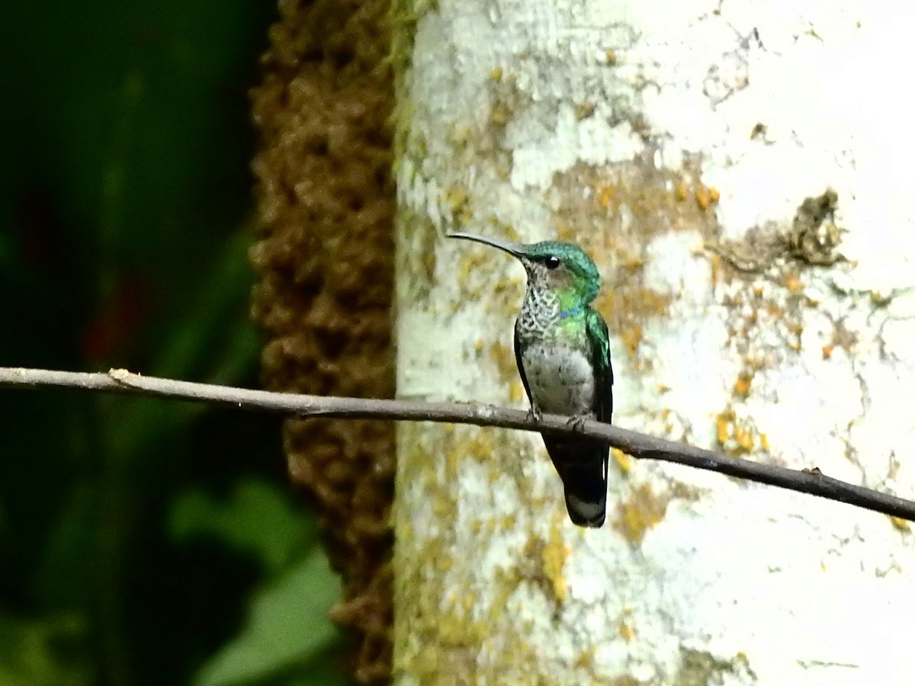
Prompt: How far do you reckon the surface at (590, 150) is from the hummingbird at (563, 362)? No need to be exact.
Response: 6 cm.

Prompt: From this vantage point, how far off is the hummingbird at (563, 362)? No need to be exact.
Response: 48 cm.

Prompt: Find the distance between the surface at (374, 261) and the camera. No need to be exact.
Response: 60 cm.

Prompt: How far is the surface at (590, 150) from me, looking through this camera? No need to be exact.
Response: 48 cm.

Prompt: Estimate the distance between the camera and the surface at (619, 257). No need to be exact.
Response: 48 cm.

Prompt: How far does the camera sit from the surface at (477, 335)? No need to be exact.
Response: 50 cm.

